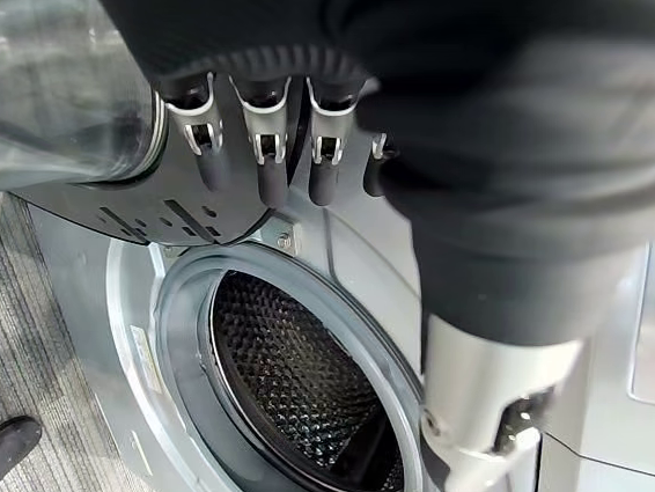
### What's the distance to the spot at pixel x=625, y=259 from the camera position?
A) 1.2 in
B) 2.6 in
B

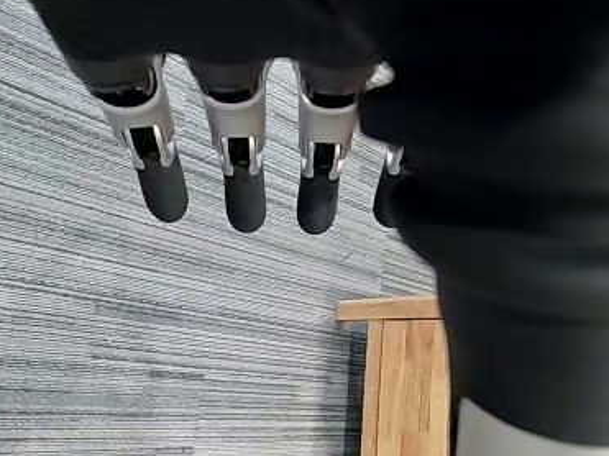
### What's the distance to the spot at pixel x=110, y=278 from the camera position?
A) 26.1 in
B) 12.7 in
A

